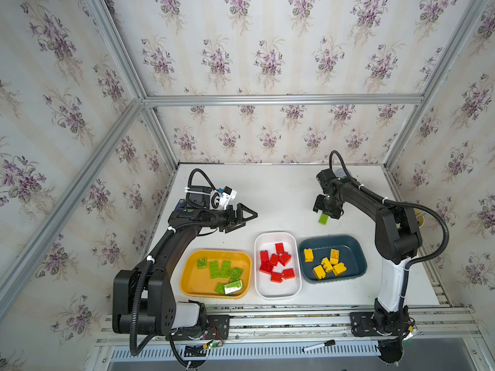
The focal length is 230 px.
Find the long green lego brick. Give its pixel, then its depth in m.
(214, 265), 0.866 m
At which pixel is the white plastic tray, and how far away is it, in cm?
(277, 254), 89.9 cm
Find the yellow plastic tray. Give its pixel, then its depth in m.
(195, 281), 0.833 m
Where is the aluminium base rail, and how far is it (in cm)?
(309, 336), 73.3 cm
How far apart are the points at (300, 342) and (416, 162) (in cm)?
92.0
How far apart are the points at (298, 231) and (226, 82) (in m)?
0.720
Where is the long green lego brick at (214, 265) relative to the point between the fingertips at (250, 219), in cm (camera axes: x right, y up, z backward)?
-14.5, -18.8, -6.4
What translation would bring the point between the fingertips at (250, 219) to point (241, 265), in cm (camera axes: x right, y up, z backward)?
-4.5, -19.0, -7.6
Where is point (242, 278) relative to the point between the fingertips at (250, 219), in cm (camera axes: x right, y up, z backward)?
-3.5, -22.6, -3.8
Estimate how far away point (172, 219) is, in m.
0.593
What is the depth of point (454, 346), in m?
0.722
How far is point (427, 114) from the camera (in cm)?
99.8
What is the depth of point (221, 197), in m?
0.778
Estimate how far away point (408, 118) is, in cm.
107.4
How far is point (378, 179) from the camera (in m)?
1.205
